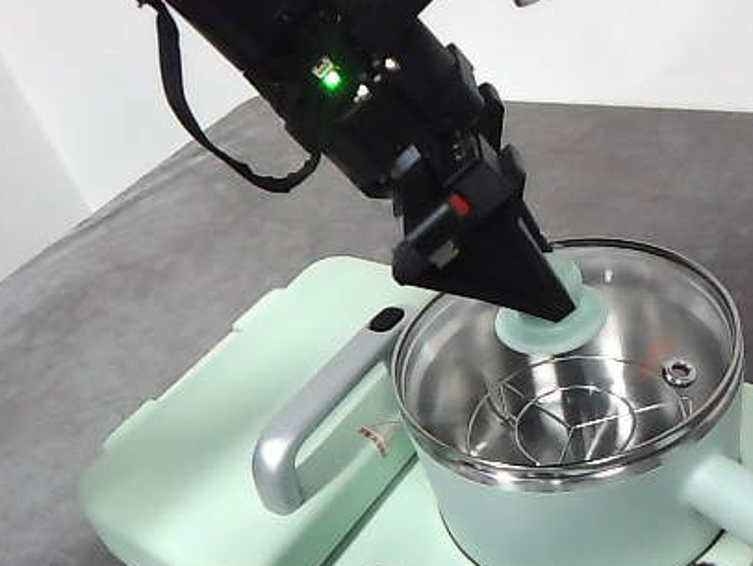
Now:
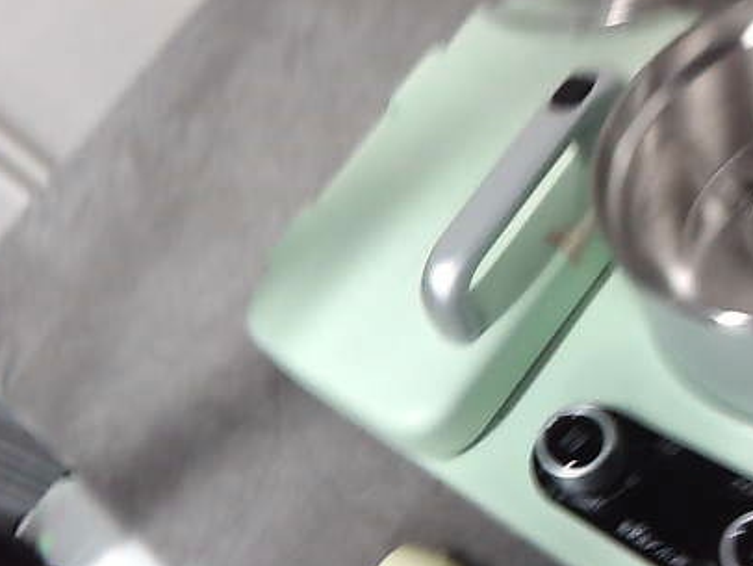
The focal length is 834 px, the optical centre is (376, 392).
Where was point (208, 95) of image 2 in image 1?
[59, 314]
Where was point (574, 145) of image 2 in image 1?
[383, 361]
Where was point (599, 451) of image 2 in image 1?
out of view
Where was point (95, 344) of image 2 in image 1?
out of view
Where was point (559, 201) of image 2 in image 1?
[369, 403]
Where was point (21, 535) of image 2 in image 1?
out of view
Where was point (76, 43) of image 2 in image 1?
out of view
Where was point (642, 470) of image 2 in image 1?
out of view
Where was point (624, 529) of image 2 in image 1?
out of view
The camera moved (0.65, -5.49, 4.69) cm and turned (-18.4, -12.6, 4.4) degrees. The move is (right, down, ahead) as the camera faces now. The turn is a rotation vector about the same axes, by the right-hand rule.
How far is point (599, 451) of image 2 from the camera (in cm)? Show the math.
Same point in image 1: out of view, so can't triangulate
Depth ≈ 33.8 cm
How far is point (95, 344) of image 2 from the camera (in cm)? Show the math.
Same point in image 1: out of view, so can't triangulate
Depth ≈ 66.7 cm
